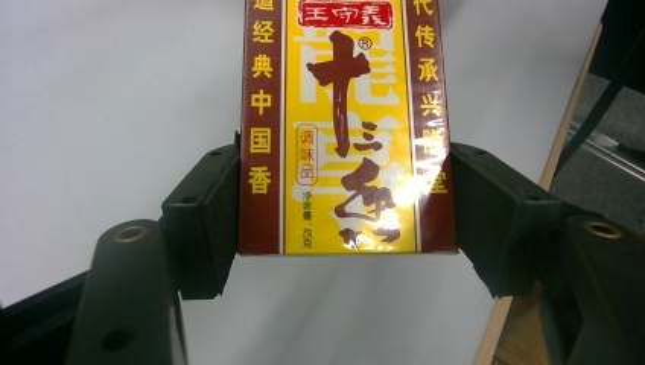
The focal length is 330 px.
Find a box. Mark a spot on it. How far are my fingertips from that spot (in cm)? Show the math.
Where the fingertips would meet: at (337, 168), depth ~ 10.8 cm
Box: at (346, 175), depth ~ 8.2 cm
Ahead = object depth - fingertip depth = 8.2 - 10.8 = -2.6 cm
Right of the fingertips ~ 0.1 cm
Down from the fingertips ~ 0.3 cm
Distance = sqrt(ahead**2 + right**2 + down**2) = sqrt((-2.6)**2 + 0.1**2 + 0.3**2) = 2.6 cm
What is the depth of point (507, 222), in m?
0.07
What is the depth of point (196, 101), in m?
0.21
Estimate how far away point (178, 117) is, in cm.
20.2
